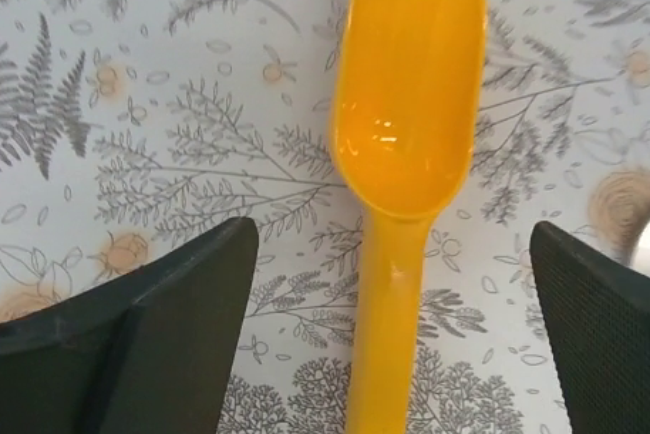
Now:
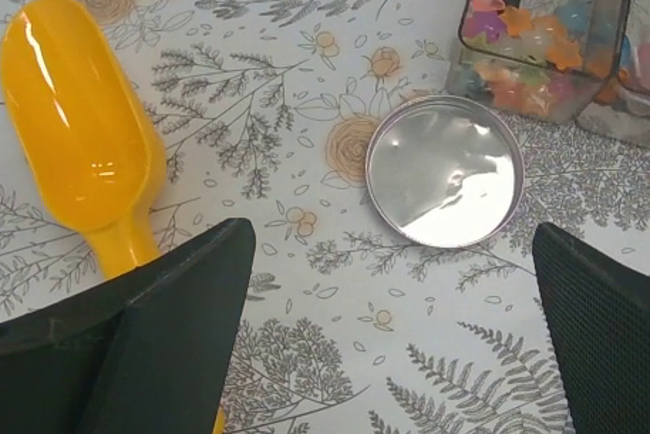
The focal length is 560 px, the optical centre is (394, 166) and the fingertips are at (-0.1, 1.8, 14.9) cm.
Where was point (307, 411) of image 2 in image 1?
out of view
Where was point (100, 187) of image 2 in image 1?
[378, 152]
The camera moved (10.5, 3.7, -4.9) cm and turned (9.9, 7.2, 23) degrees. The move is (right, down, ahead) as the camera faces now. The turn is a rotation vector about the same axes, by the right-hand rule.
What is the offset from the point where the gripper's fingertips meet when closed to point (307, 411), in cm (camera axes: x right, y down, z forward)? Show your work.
In image 1: out of view, so can't triangulate
Estimated depth ≈ 27.5 cm
Right of the camera ≈ -4.3 cm
Down from the camera ≈ 12.2 cm
Offset = (right, down, depth) − fingertips = (-4.3, 12.2, 27.5) − (-0.1, 1.8, 14.9) = (-4.2, 10.4, 12.6) cm
Would the fingertips close on that exact spot? no
